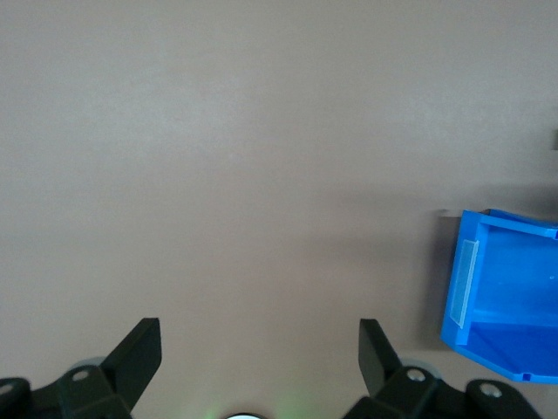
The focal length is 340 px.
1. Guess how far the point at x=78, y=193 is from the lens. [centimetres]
Around 61.3cm.
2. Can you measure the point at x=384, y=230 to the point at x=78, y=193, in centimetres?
Around 56.3cm.
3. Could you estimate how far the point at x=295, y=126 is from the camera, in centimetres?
Around 58.6cm.
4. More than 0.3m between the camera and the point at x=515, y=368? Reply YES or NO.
YES.
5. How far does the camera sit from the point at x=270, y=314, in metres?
Around 0.651m.
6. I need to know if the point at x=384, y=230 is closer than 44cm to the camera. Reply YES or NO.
NO.
